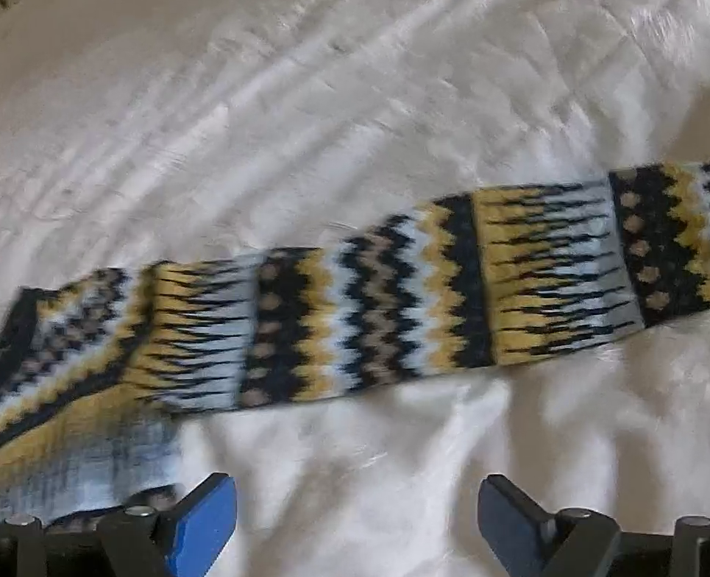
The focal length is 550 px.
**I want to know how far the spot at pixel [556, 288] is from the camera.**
Approximately 0.281 m

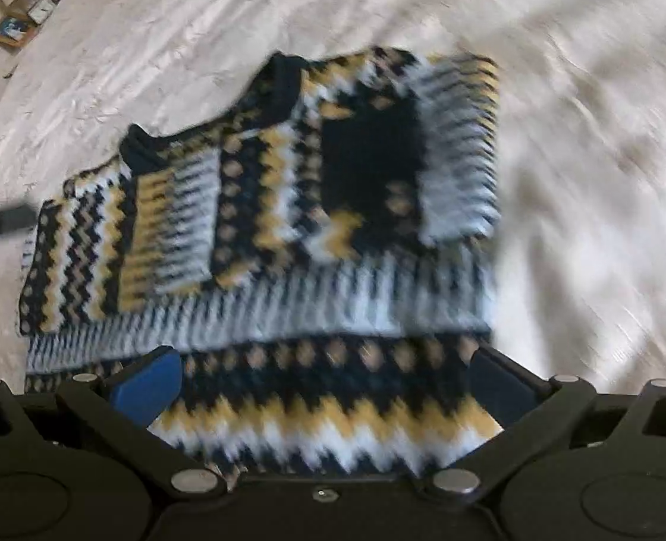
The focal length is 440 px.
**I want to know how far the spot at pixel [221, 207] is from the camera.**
Approximately 0.298 m

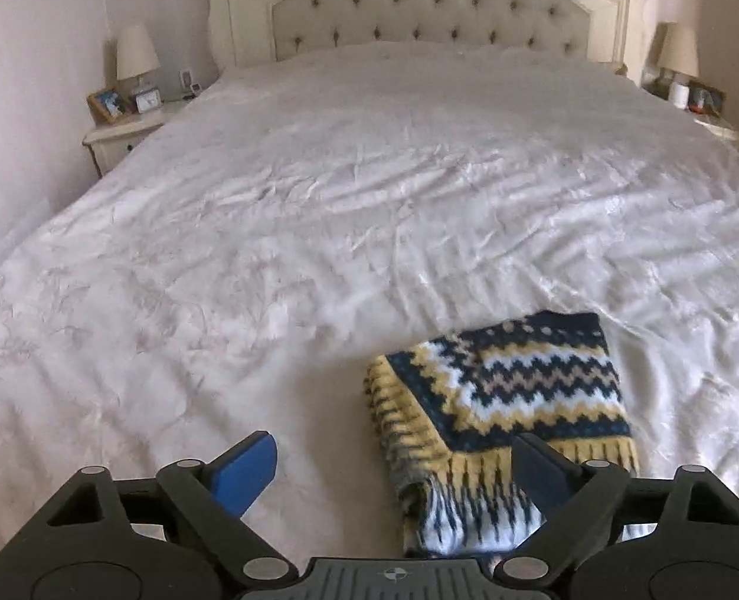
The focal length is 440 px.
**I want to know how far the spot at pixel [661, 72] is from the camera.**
Approximately 1.502 m

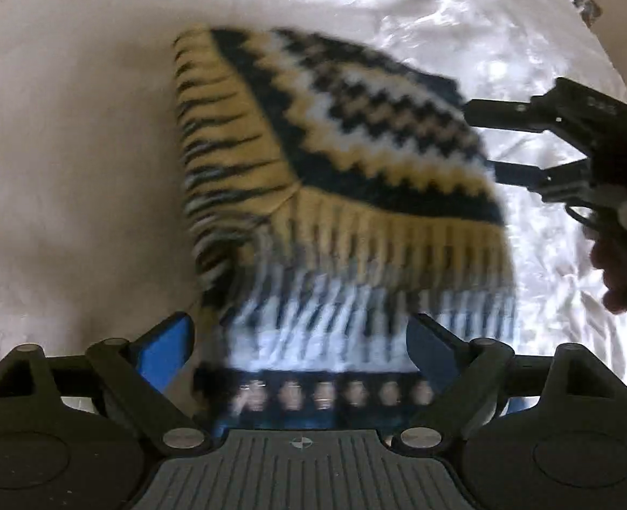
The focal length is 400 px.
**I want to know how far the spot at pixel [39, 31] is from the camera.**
Approximately 0.173 m

